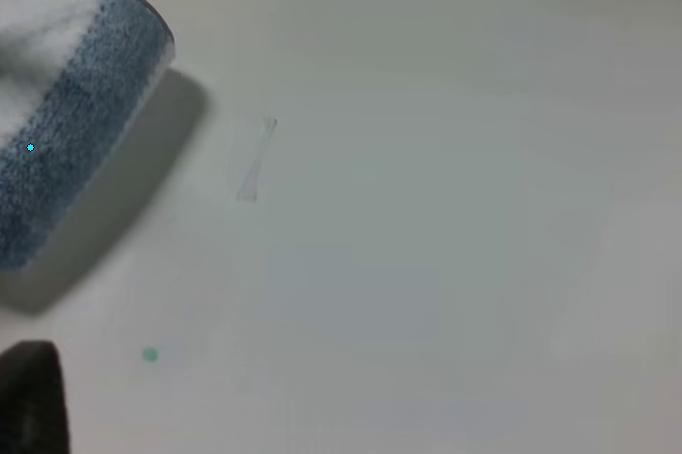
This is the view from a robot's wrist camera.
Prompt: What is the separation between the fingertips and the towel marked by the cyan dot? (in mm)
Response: The gap between the jaw tips and the towel marked by the cyan dot is about 322 millimetres.

